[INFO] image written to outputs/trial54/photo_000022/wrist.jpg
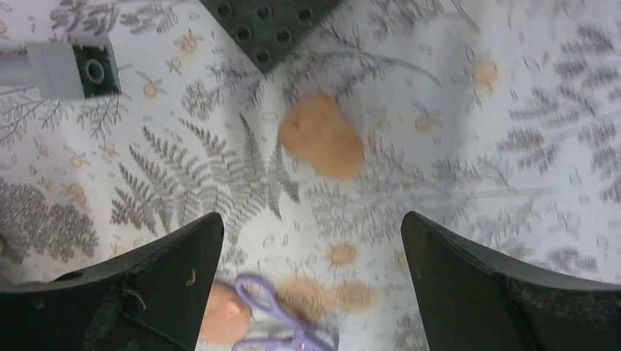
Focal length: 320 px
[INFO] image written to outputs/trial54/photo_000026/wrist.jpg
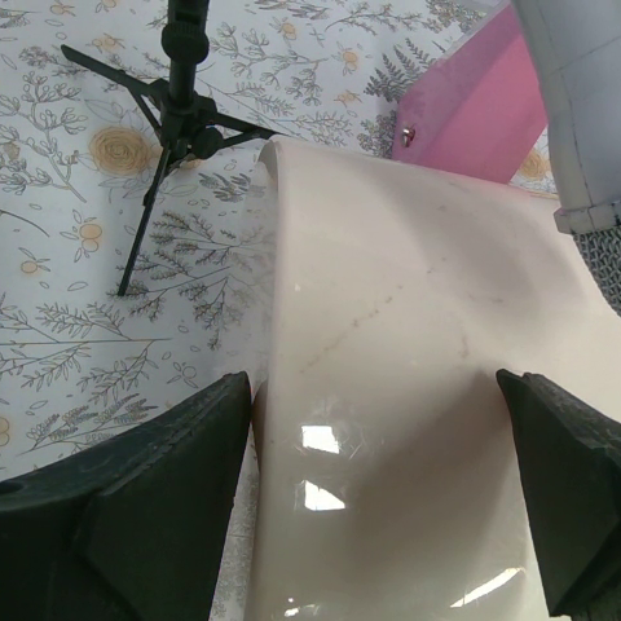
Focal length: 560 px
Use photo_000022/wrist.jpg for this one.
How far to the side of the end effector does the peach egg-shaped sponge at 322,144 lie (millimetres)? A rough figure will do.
6 to the right

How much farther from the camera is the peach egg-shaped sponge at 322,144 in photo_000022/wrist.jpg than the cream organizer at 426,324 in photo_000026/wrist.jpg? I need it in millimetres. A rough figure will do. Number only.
24

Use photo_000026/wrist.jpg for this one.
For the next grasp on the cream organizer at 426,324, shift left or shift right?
right

